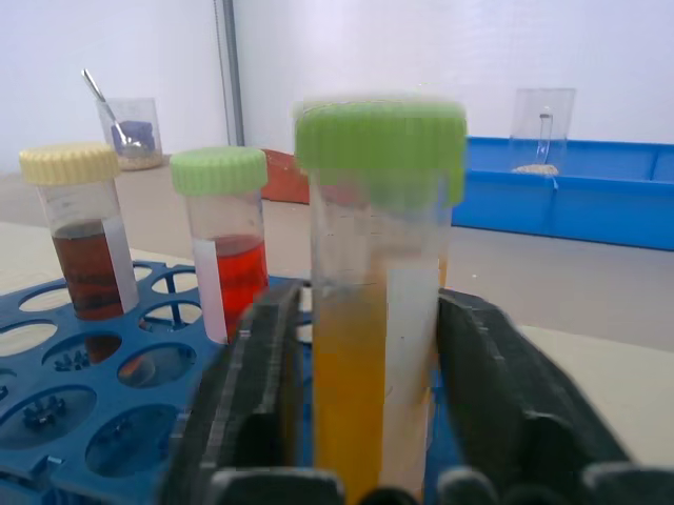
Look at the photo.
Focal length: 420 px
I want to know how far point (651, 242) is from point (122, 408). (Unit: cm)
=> around 39.6 cm
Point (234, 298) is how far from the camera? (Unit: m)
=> around 0.162 m
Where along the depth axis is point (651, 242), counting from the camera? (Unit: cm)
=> around 34.0 cm
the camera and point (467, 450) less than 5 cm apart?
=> nope
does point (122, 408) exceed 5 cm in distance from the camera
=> yep
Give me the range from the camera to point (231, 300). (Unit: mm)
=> around 162 mm
